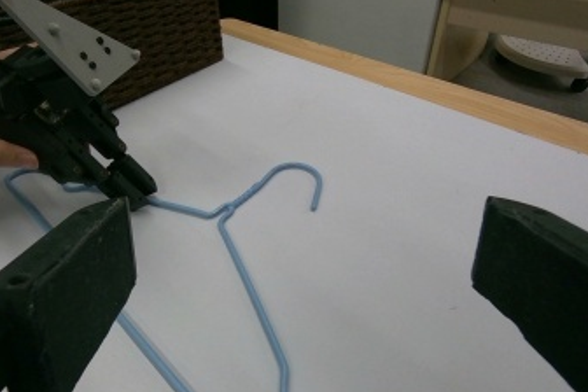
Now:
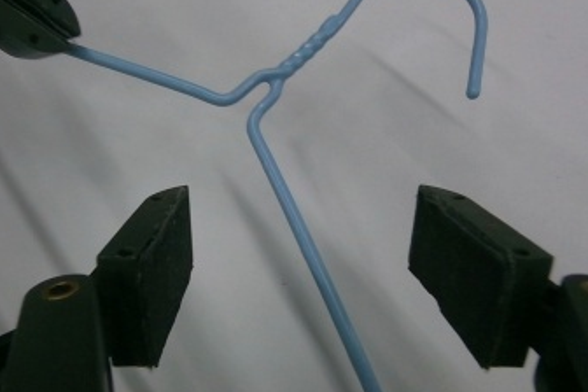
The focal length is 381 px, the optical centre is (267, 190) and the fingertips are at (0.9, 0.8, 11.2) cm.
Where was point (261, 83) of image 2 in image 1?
[225, 208]
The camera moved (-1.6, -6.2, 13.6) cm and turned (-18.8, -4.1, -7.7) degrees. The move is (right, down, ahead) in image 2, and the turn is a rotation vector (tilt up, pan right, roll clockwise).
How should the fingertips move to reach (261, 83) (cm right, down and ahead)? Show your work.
In image 1: (225, 208)
Lens distortion: small
With the camera's turn undone = (225, 208) rotated by (18.8, 4.1, 7.7) degrees = (258, 76)
Shift in y = 76 - 83 = -7 px, too small to triangulate
Estimated depth ≈ 17.8 cm
Right of the camera = (x - centre x) * depth / focal length = (261 - 267) * 17.8 / 381 = -0.3 cm
Down from the camera = (y - centre y) * depth / focal length = (83 - 190) * 17.8 / 381 = -5.0 cm
From the fingertips = (right, down, depth) - fingertips = (-0.3, -5.0, 17.8) - (0.9, 0.8, 11.2) = (-1.2, -5.8, 6.6) cm
Between the fingers? no
